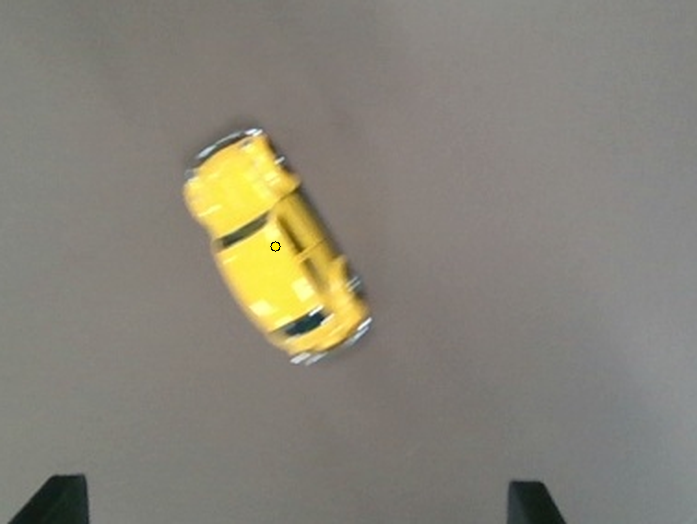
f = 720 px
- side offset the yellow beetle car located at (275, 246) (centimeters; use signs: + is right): -2.0
